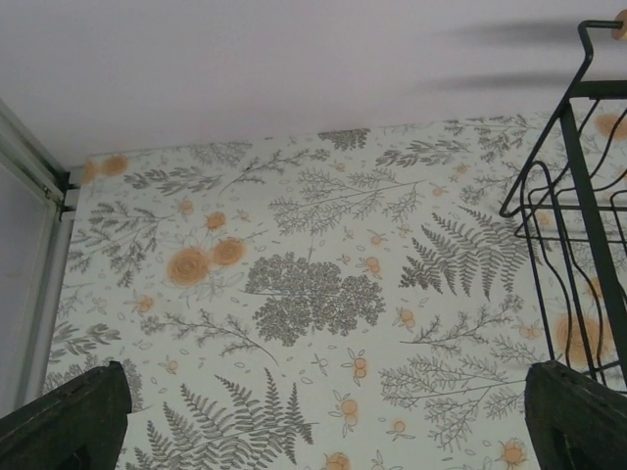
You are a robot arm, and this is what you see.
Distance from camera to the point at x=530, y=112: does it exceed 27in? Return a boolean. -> false
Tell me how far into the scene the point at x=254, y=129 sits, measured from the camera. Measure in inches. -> roughly 18.5in
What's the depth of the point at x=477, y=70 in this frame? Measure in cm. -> roughly 42.5cm
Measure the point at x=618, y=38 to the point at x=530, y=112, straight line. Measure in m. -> roughly 0.225m
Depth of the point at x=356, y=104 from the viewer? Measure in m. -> roughly 0.452m
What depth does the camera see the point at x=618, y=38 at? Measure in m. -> roughly 0.272m
